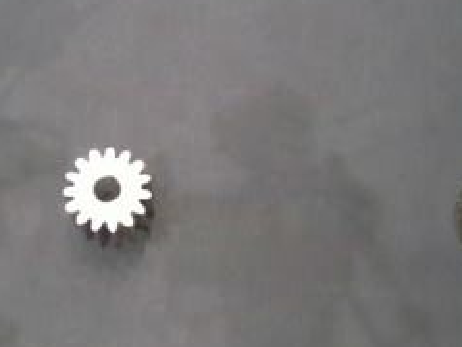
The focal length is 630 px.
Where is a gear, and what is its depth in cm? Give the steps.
Position in the image: (106, 189)
Opposite edges: (105, 152), (111, 239)
Size in pixels = √((111 − 105)² + (239 − 152)²) = 87 px
Actual size ≈ 5.0 cm
Depth = focal length × actual size / size in pixels = 630 × 5.0 / 87 = 36.2 cm
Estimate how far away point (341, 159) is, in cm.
38.3
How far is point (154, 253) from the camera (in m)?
0.372
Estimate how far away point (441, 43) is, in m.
0.401
